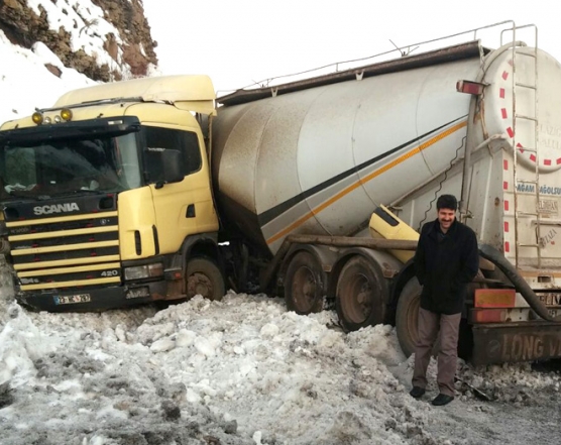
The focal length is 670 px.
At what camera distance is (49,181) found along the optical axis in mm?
8484

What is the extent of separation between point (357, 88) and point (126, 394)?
5.19m

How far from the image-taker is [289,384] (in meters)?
5.62

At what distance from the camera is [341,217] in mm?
8537

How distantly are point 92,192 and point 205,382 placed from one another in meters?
3.57

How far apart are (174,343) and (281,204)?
10.3 feet

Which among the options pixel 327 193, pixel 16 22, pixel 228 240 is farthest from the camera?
pixel 16 22

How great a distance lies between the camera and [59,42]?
15870mm

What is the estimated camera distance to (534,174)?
22.9ft

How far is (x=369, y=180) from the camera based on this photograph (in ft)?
26.1

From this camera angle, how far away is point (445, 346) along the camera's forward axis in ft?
19.3

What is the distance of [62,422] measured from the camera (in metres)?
4.27

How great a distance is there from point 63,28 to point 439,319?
1324 centimetres

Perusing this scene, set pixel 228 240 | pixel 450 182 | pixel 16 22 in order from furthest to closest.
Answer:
1. pixel 16 22
2. pixel 228 240
3. pixel 450 182

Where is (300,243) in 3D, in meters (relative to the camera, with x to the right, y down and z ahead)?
(0.27, 0.29, 9.07)

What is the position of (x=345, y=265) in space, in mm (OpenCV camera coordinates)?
(798, 530, 8114)

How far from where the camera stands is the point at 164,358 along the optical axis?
21.0ft

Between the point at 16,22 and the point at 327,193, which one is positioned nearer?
the point at 327,193

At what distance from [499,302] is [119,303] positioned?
4.70 meters

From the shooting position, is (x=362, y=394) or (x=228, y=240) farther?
(x=228, y=240)

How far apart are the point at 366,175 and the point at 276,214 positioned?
191 cm

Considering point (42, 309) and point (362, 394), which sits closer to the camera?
point (362, 394)

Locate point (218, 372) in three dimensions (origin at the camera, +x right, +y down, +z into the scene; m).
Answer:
(-0.56, 1.35, 6.00)
